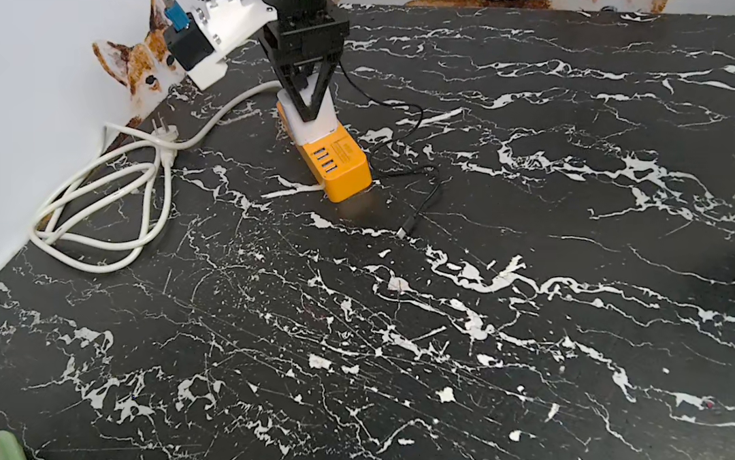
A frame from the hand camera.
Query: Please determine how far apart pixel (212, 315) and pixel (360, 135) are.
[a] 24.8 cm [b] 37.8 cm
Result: a
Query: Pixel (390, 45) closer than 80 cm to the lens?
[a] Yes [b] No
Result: a
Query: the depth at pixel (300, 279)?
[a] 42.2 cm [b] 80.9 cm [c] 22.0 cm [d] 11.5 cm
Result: a
